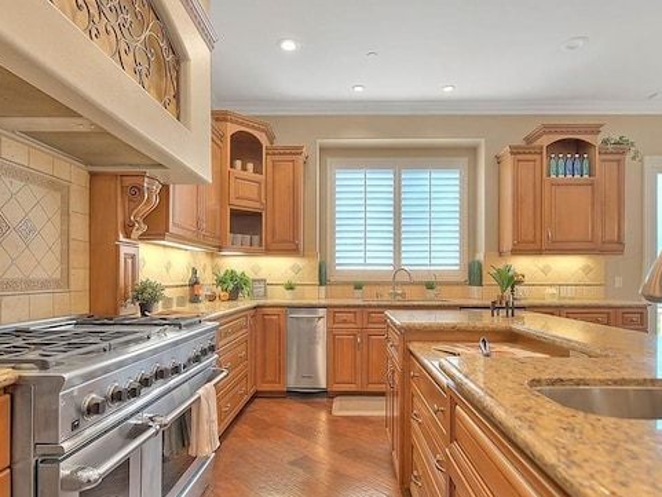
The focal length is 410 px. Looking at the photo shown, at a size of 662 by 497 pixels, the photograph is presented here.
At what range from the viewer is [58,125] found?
5.91 ft

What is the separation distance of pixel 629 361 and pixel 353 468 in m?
1.79

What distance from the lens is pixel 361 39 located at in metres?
3.32

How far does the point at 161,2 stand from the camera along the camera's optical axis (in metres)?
2.02

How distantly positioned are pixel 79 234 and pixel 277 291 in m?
2.47

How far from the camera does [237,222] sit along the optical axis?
180 inches

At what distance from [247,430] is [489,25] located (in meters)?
3.57

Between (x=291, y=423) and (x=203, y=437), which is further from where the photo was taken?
(x=291, y=423)

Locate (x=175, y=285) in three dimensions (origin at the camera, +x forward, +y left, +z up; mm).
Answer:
(3636, 1334, -320)

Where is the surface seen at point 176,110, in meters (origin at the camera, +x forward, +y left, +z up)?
(2.31, 0.84, 0.75)

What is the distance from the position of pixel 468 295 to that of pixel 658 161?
2592 mm

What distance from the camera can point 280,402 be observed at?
3836mm

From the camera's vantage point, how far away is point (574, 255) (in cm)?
435

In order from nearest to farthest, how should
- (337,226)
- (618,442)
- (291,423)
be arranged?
(618,442) → (291,423) → (337,226)

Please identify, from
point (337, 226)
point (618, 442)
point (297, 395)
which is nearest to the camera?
point (618, 442)

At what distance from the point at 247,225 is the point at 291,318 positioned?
120 cm

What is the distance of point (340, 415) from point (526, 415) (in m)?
2.95

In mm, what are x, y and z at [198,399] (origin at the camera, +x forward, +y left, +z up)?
(2061, 644, -742)

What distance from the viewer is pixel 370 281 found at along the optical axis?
4.79 meters

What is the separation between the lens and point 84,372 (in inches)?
49.9

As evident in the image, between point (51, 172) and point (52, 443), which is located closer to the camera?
point (52, 443)

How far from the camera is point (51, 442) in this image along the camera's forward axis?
1155 millimetres
